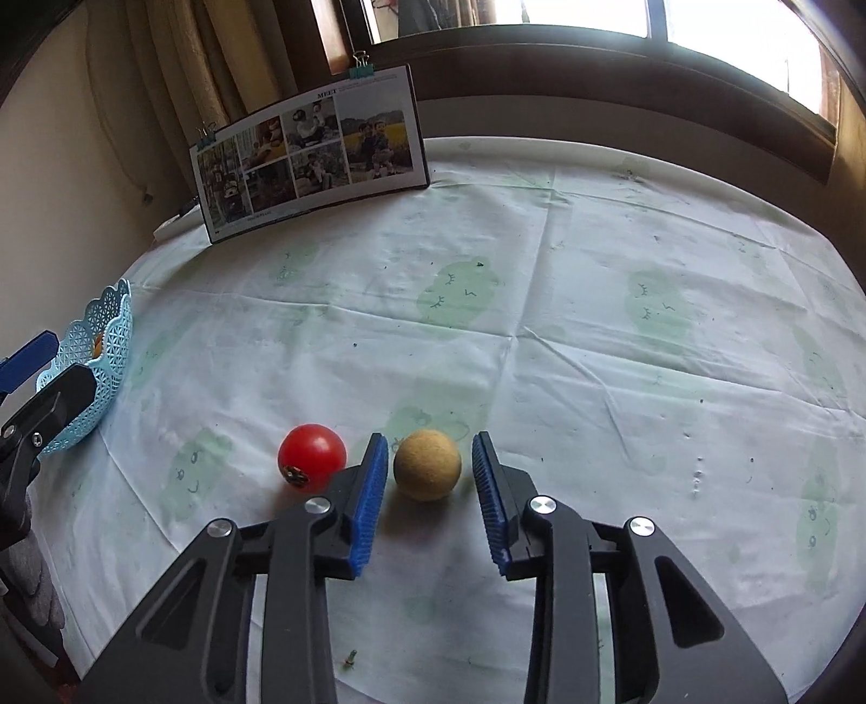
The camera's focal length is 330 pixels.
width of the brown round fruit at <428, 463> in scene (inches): 0.9
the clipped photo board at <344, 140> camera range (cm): 28.7
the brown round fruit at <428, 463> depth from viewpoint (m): 0.109
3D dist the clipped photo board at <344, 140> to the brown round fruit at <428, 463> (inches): 13.0
